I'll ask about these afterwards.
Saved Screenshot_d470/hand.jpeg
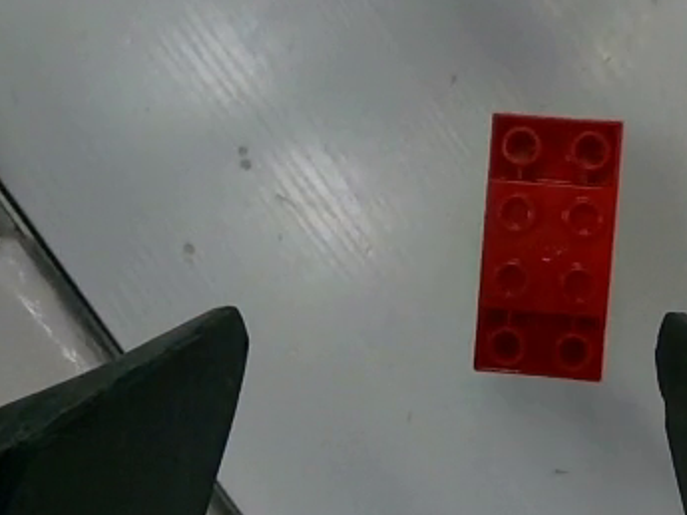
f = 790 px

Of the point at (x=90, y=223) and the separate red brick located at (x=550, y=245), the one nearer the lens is the separate red brick located at (x=550, y=245).
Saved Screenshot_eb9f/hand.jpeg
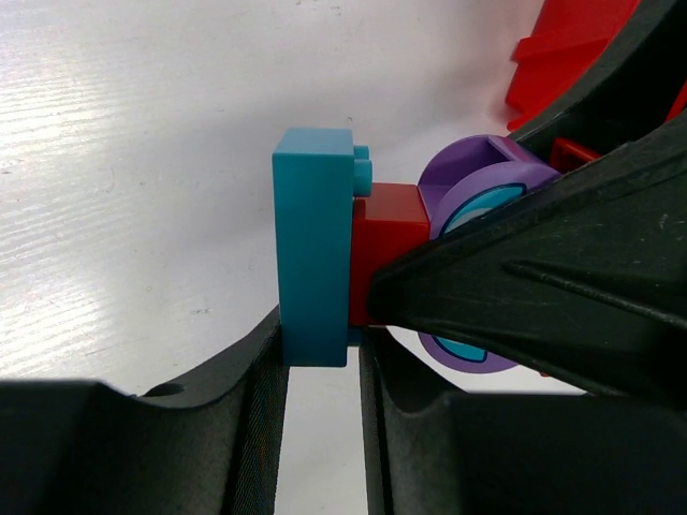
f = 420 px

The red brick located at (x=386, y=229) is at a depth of 10.9 cm.
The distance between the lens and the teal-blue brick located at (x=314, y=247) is 11.1 cm.
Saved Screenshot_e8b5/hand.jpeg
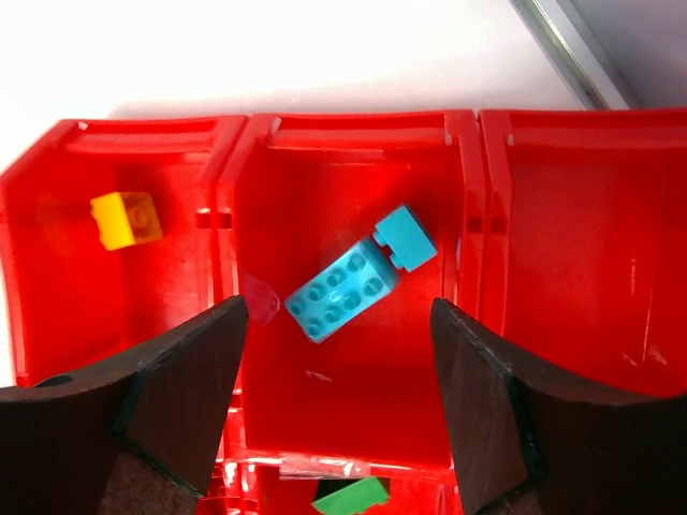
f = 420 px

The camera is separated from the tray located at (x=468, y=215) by 17.7 cm.
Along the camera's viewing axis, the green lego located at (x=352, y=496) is 26.5 cm out.
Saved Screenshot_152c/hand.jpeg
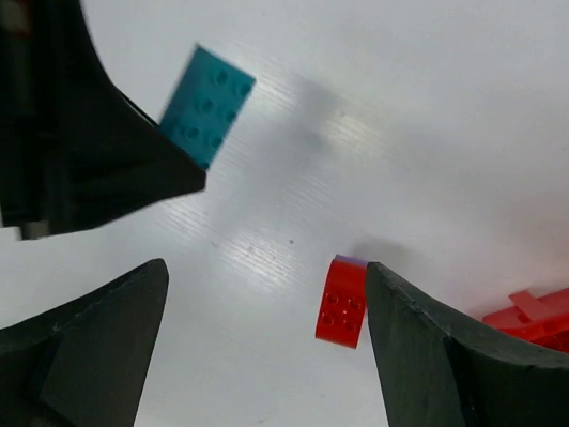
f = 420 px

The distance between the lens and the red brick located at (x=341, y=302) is 29.1 cm.
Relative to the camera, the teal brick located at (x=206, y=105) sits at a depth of 20.8 cm.
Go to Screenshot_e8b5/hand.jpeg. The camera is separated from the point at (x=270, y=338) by 23.0 cm.
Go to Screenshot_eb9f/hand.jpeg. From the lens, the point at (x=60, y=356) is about 21.4 cm away.
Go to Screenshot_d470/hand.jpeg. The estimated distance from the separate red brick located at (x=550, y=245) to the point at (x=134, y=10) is 19.7 cm.
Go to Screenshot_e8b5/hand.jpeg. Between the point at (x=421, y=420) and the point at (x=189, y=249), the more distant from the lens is the point at (x=189, y=249).
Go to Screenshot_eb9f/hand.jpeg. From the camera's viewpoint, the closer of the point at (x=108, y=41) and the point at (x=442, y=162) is the point at (x=442, y=162).
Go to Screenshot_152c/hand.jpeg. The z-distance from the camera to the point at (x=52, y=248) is 43.8 cm.
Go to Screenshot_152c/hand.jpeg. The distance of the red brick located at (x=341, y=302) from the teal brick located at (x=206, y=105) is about 16.2 cm.
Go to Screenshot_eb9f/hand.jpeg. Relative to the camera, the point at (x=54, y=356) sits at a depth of 21.3 cm.
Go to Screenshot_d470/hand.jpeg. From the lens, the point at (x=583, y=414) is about 27.4 cm away.
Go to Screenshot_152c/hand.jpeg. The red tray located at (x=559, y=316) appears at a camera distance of 27.8 cm.
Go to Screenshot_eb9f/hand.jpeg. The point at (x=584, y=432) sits 3.3 cm from the camera.
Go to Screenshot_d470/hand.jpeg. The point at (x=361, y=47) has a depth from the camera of 28.4 cm.
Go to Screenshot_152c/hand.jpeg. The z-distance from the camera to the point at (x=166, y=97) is 39.1 cm.
